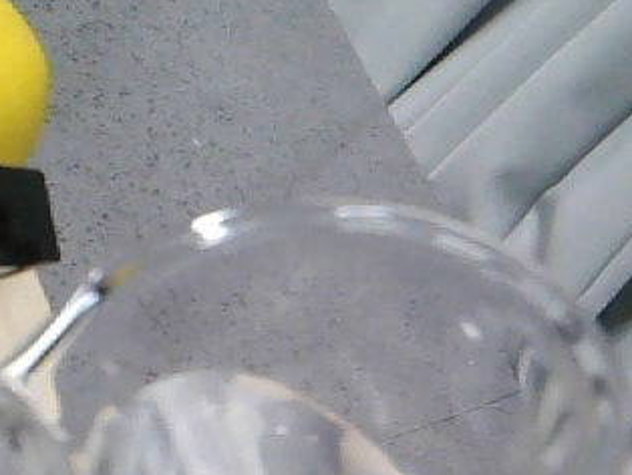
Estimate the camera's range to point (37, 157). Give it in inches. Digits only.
14.2
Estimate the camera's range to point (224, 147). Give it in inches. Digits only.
17.9
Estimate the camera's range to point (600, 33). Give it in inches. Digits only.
20.3
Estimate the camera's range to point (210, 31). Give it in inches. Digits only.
20.0
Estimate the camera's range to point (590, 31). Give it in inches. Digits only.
20.4
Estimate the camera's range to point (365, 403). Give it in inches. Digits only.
5.4
